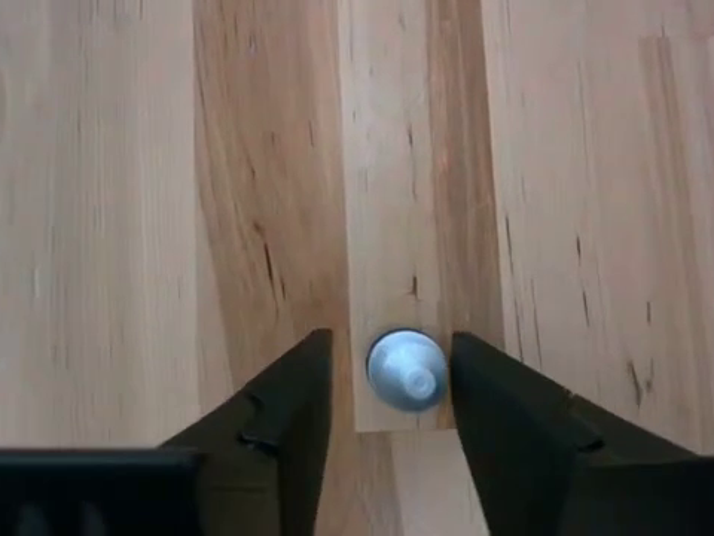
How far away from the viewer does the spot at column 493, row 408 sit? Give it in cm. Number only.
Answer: 7.8
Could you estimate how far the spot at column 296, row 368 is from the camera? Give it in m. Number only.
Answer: 0.084
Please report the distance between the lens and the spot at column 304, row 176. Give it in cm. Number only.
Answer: 14.0
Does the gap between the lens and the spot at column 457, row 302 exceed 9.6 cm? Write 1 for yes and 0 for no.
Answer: 1
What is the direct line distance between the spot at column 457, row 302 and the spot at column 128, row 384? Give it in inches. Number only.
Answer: 3.7
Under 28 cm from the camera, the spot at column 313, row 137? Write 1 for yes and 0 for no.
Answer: 1
